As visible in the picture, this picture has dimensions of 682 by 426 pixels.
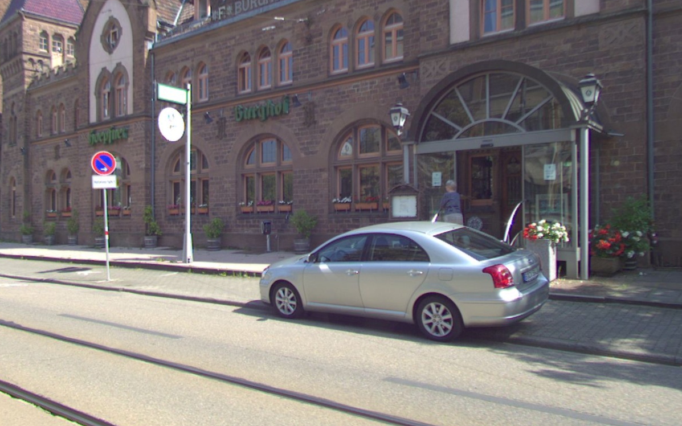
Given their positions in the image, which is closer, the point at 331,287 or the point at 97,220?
the point at 331,287

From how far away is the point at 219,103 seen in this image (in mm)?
20138

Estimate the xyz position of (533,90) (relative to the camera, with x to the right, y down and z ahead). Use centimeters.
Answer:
(442, -276, 1384)

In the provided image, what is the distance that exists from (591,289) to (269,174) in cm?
1151

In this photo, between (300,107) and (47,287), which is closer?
(47,287)

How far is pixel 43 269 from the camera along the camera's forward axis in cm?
1785

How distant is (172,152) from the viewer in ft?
71.0

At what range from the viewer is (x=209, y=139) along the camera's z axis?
20.5m

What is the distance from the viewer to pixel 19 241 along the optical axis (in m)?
27.8

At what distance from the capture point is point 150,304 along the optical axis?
10.6m

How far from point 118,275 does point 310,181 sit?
638cm

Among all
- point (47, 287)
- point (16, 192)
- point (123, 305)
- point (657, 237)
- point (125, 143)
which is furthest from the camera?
point (16, 192)

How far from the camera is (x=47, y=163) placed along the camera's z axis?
27.1 m

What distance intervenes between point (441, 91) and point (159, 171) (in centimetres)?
1323

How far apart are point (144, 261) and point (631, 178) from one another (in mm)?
13456

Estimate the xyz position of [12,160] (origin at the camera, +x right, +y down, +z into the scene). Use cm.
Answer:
(-1767, -272, 2883)

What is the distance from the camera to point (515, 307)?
7.16m

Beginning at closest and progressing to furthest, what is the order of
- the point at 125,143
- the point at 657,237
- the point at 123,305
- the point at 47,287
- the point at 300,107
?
the point at 123,305 → the point at 657,237 → the point at 47,287 → the point at 300,107 → the point at 125,143

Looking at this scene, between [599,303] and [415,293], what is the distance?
3458mm

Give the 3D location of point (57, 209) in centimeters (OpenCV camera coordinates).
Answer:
(-1397, -17, 2667)

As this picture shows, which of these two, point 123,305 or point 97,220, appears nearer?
point 123,305

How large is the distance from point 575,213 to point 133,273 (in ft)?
37.9

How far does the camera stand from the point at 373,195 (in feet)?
56.4
